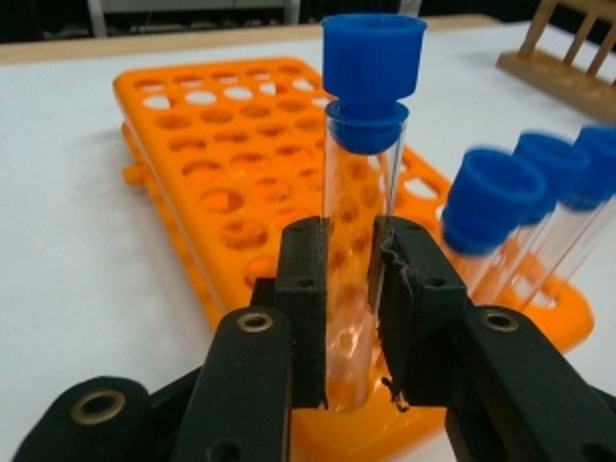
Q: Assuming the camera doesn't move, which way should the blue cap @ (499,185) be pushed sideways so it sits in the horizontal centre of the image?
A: Left.
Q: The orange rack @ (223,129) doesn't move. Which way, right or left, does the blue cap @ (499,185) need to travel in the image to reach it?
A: Left.
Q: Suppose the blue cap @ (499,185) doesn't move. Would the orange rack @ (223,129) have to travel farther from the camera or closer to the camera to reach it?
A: Closer.
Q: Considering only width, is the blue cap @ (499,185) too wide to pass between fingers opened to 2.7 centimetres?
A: No.
